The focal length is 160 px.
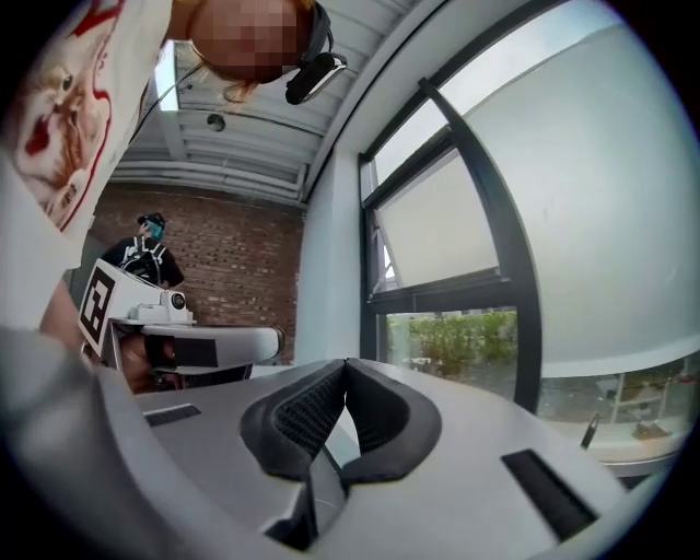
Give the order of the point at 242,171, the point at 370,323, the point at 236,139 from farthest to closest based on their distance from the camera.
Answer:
the point at 242,171 > the point at 236,139 > the point at 370,323

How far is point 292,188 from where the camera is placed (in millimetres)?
1908

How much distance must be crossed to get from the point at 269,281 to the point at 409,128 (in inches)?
84.43

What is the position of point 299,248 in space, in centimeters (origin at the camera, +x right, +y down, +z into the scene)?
(-69.9, -35.0, 221.6)

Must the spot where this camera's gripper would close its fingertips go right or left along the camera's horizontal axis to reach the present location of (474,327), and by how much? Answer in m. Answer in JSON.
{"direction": "right", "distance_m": 0.533}

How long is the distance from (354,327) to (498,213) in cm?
99.7

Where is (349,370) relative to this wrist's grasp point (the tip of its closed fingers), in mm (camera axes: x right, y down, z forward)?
(7, 10, -7)

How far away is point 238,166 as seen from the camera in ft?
5.785

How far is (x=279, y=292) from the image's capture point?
194.9cm

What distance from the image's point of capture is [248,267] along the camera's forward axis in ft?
5.985

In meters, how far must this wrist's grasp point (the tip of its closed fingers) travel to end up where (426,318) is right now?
0.836

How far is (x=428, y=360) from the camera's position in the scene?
2.480 feet

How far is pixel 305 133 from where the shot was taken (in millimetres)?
1516

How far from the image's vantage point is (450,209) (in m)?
0.789

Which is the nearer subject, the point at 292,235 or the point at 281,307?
the point at 281,307

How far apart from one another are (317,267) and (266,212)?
4.547 ft

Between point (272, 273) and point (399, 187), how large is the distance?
1.703 meters

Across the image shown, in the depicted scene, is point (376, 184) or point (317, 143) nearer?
point (376, 184)

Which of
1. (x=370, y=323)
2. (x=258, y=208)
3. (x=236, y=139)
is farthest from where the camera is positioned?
(x=258, y=208)

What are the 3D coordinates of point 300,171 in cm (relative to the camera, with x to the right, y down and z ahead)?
(-66.9, -139.2, 197.8)

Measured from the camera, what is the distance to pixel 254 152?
1622 mm

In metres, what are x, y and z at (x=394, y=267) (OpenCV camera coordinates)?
(0.313, -0.048, 1.142)

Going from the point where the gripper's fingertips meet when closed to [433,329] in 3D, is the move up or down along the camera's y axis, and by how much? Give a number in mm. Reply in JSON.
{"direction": "down", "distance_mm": 230}

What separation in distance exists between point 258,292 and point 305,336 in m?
0.833

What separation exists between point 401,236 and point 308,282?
966 mm

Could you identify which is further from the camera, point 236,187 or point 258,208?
point 258,208

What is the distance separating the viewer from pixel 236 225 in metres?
1.842
